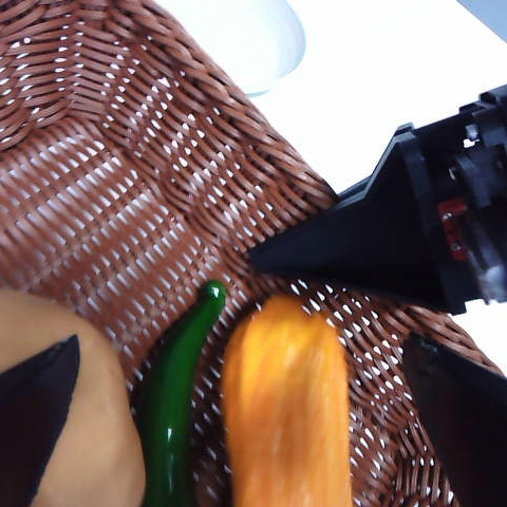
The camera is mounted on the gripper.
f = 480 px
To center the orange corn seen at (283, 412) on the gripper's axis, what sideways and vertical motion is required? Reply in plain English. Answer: Move the gripper 1.7 cm right and 6.4 cm down.
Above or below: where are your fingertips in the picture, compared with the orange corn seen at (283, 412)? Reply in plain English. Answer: The fingertips appear above the orange corn seen at (283, 412) in the picture.
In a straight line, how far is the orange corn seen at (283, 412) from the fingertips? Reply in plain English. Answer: Around 8.6 cm, I'd say.
